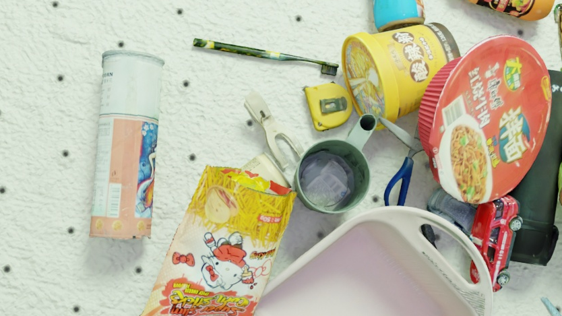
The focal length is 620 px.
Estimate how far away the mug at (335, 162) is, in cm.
73.6
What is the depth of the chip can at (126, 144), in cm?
72.3
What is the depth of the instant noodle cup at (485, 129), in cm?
71.5
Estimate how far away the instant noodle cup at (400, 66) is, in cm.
75.5
